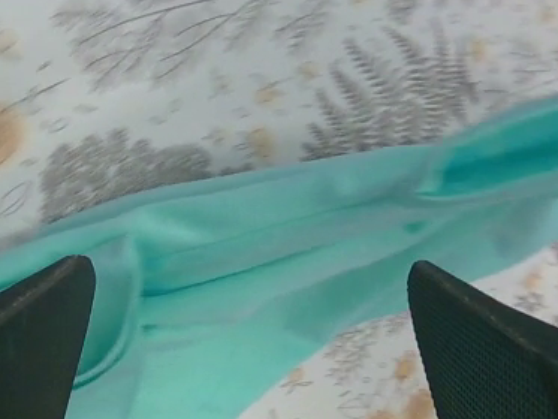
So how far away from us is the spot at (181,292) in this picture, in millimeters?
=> 279
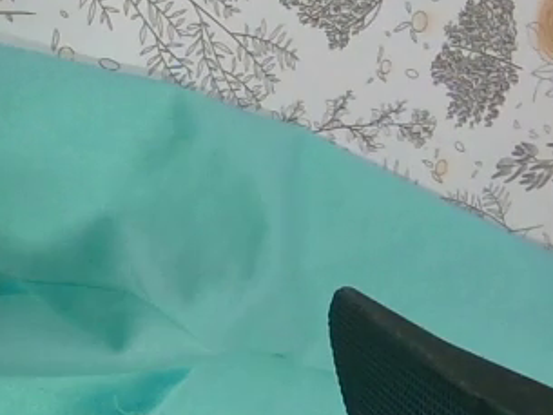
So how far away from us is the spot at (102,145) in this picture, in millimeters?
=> 246
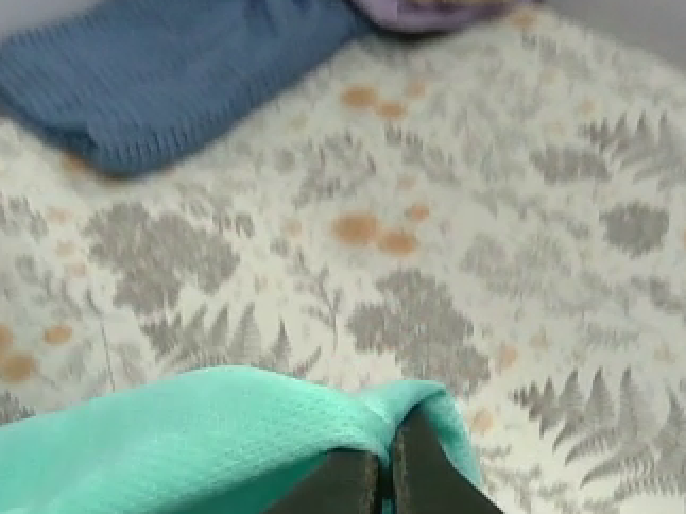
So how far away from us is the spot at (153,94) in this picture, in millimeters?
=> 809
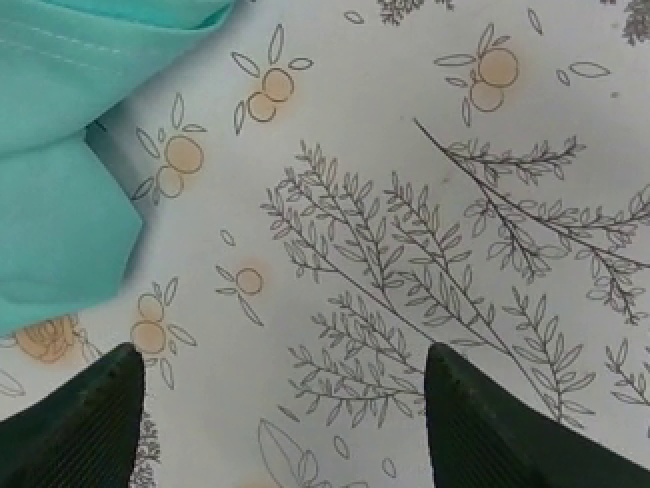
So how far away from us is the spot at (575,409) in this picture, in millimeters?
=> 213
